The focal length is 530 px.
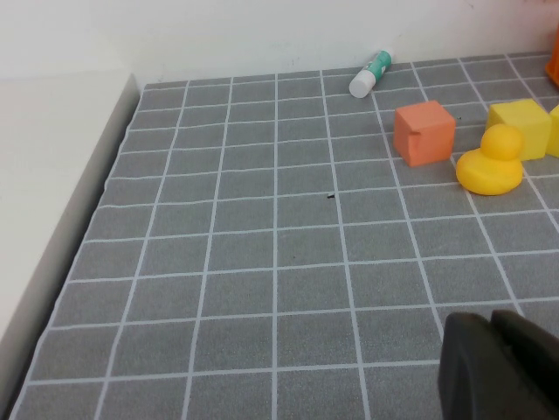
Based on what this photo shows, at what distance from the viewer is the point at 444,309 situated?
34.0 cm

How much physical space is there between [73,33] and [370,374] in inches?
20.92

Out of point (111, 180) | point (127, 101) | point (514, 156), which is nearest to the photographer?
point (514, 156)

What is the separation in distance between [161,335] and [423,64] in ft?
1.454

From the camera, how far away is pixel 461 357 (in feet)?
0.317

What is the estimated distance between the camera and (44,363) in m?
0.341

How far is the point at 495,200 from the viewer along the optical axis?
1.363 feet

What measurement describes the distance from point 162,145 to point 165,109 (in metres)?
0.078

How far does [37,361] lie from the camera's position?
0.343 meters

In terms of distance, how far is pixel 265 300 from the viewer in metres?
0.361

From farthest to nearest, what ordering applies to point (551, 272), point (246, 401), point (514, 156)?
1. point (514, 156)
2. point (551, 272)
3. point (246, 401)

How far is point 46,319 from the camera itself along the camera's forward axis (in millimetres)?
390

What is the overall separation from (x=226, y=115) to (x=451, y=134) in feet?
0.794

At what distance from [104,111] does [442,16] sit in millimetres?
388

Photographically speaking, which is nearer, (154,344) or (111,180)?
(154,344)

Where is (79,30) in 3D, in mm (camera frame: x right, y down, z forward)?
(-230, -219, 624)

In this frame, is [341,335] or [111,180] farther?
[111,180]

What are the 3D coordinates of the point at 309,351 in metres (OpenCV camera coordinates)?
(0.020, 0.083, 0.326)

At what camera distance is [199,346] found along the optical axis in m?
0.338

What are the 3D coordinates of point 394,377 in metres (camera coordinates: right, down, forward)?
(0.068, 0.093, 0.306)

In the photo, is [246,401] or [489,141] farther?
[489,141]

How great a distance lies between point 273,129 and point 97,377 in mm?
304

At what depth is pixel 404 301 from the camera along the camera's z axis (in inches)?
13.68
